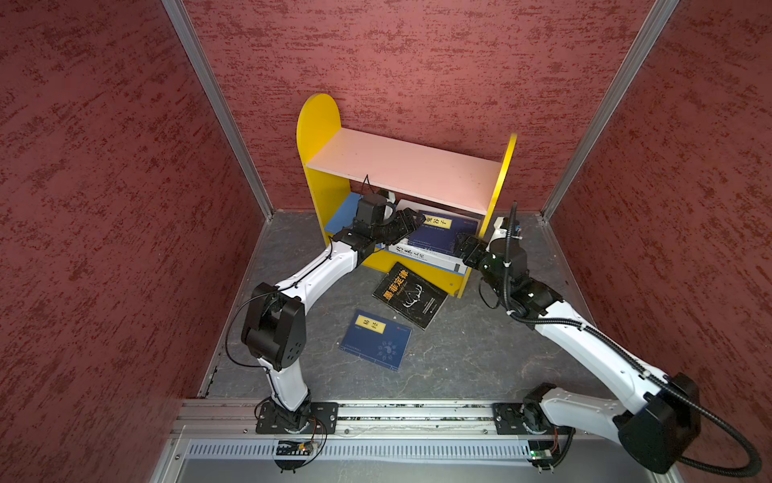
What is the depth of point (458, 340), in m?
0.90
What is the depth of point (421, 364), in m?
0.85
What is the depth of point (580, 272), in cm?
107.2
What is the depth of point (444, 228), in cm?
88.9
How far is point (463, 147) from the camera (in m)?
1.05
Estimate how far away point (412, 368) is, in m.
0.84
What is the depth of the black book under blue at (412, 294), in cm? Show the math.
Opposite edges: (385, 276), (439, 313)
Actual size ≈ 22.0 cm
Size in the image = √((439 - 385)² + (313 - 276)²) = 65 px
Focal length ≈ 290 px
Distance from the camera = focal length · actual size / size in the image = 290 · 22.0 / 65 = 98.2 cm
